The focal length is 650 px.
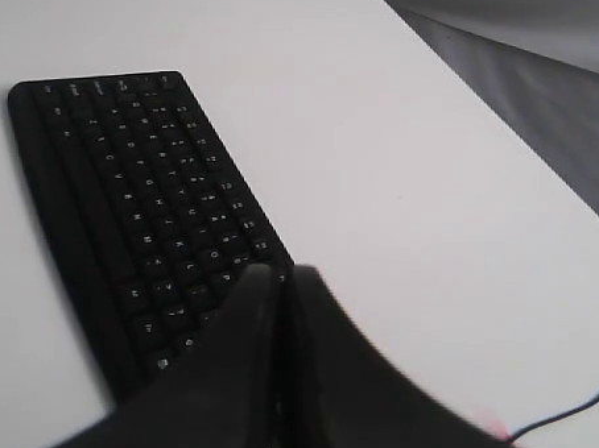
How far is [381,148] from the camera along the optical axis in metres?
0.621

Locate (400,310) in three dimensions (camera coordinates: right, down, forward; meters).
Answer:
(0.075, 0.063, 0.495)

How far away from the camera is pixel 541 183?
68.4 cm

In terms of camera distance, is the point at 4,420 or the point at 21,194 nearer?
the point at 4,420

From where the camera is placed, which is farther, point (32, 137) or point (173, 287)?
point (32, 137)

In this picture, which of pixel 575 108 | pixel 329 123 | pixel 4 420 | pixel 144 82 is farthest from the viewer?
pixel 575 108

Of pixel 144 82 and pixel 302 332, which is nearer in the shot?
pixel 302 332

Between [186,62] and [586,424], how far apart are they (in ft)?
1.441

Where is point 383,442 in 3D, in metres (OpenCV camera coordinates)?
(0.008, 0.020, 0.064)

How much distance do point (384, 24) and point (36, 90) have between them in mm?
463

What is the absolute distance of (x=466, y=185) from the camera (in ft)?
2.078

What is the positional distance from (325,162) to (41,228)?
9.90 inches

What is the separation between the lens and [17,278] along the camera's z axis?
1.297 ft

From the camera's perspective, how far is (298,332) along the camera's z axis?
9.2 centimetres

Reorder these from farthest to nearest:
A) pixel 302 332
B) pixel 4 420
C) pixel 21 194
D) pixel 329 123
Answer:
pixel 329 123 > pixel 21 194 > pixel 4 420 > pixel 302 332

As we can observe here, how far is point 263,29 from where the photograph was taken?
68.4cm

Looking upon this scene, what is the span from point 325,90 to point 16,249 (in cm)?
35.2

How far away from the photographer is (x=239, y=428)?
2.57 inches

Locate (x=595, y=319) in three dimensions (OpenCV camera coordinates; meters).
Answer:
(0.249, 0.079, 0.574)

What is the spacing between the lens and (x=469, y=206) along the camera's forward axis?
0.613 metres

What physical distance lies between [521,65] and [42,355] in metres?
1.126

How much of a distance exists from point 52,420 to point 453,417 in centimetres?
32.7

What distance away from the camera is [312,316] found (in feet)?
0.316
